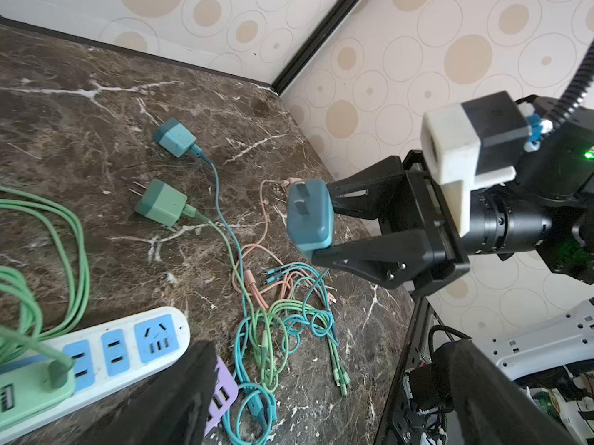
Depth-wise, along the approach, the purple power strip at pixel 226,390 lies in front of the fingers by 10.9 centimetres.
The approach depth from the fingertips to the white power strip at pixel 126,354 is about 9.9 centimetres.
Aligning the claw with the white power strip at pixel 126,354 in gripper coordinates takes 17.6 centimetres left and 13.5 centimetres down.
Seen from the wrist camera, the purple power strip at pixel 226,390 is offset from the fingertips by 10.5 centimetres left.
